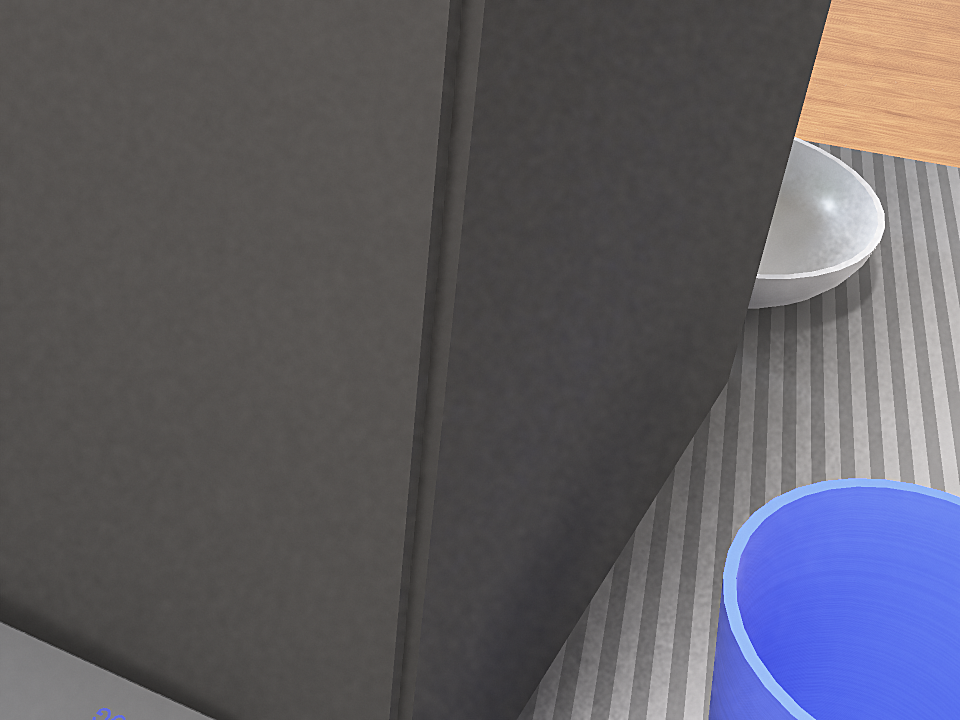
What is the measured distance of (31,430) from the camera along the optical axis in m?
0.289

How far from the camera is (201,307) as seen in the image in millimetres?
241

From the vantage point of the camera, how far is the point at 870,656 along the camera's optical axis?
1.170 feet

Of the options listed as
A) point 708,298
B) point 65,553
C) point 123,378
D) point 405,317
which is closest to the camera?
point 405,317

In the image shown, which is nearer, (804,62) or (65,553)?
(65,553)

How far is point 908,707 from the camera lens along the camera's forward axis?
35.7 cm

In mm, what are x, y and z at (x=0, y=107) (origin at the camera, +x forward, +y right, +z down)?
(238, -86, -45)

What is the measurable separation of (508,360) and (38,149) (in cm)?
9.5

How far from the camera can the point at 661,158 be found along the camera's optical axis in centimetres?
30.4

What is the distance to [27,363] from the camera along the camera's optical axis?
276 millimetres

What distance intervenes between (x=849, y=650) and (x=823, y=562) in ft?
0.108

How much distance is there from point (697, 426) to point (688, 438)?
0.036ft

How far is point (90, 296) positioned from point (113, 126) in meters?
0.041

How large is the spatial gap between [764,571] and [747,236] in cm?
15.0

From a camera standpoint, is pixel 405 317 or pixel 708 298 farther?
pixel 708 298

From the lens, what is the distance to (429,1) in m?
0.184

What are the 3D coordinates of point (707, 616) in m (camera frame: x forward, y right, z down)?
(0.426, 0.073, 0.083)

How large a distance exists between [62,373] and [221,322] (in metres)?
0.051

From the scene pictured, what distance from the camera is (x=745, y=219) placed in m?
0.429

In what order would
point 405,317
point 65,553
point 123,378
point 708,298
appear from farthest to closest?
point 708,298 > point 65,553 > point 123,378 > point 405,317

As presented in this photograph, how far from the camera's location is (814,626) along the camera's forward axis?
35.2 cm

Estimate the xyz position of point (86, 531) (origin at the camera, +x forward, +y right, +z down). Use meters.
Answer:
(0.300, -0.089, 0.039)

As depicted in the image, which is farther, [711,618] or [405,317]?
[711,618]
